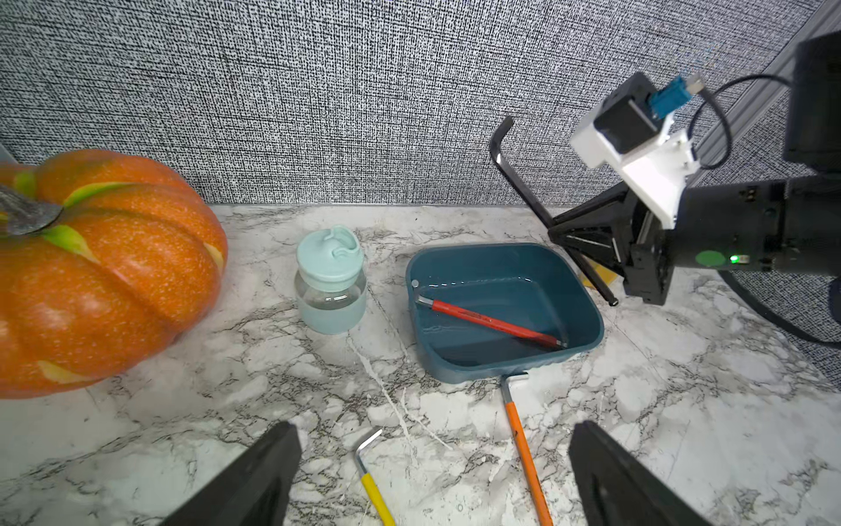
Looking down the gripper's axis, the fingertips are behind the pale teal lid by 21 cm.
With respect to the gripper tips, the lateral displacement of the pale teal lid is 10 cm left.
